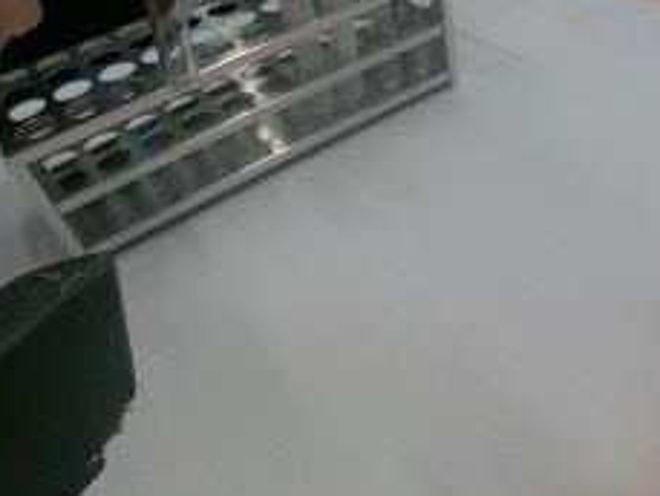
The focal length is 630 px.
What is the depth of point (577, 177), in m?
0.310
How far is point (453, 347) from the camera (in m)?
0.249
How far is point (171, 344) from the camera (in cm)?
27.6
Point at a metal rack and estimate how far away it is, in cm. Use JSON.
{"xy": [125, 151], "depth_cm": 32.1}
